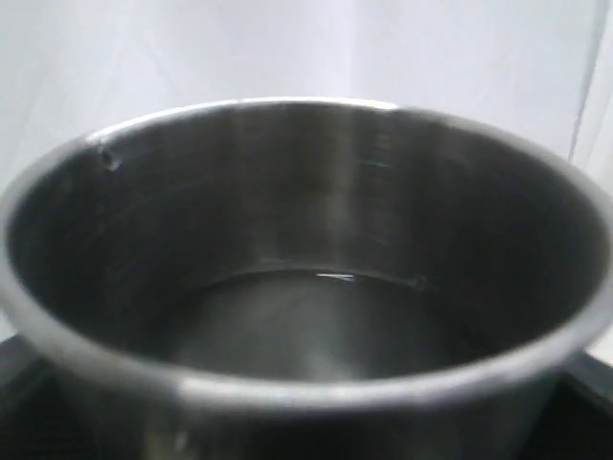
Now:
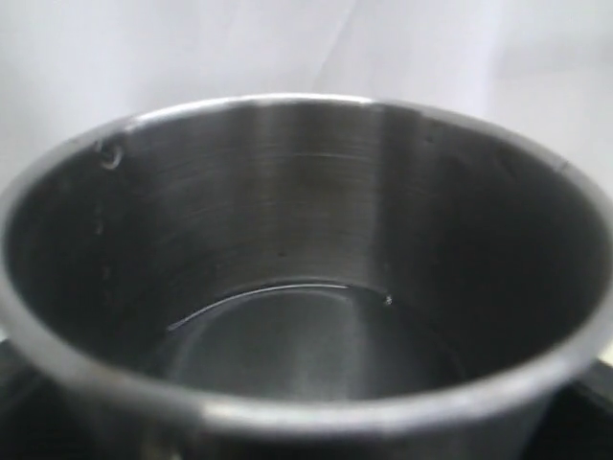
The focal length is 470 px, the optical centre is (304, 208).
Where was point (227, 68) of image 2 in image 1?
out of view
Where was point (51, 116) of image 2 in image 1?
out of view
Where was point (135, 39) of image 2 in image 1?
out of view
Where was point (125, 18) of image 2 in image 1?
out of view
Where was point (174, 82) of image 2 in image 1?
out of view
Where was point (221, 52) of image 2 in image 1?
out of view
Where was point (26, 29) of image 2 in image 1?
out of view
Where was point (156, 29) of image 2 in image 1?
out of view
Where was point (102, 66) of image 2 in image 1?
out of view
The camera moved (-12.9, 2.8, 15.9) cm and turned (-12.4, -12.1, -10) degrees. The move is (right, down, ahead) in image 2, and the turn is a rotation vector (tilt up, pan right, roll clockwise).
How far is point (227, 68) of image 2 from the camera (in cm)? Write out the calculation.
Match in image 1: out of view, so can't triangulate
Depth by eye ≈ 19.6 cm
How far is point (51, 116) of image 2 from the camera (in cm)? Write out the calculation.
Match in image 1: out of view, so can't triangulate
Depth by eye ≈ 18.6 cm
